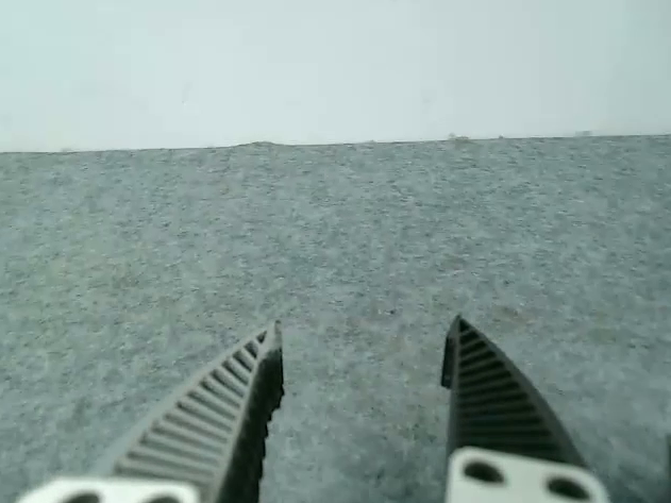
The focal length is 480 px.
Q1. How far away from the viewer does the spot at (506, 406) sit in mm?
A1. 89mm.

Q2. What's the distance from my viewpoint to the spot at (113, 185) in mm?
A2. 420mm.

Q3. how far away is the spot at (555, 134) from the camera in this shot
[mm]
A3. 455mm.

Q4. How far into the scene is the spot at (18, 222), counting from the camera in mm?
A4. 382mm.

Q5. So how far away from us is the spot at (619, 362) in this picture in mm?
A5. 260mm.

Q6. Between the spot at (233, 358) and the spot at (362, 112), what's closest to the camera?
A6. The spot at (233, 358).

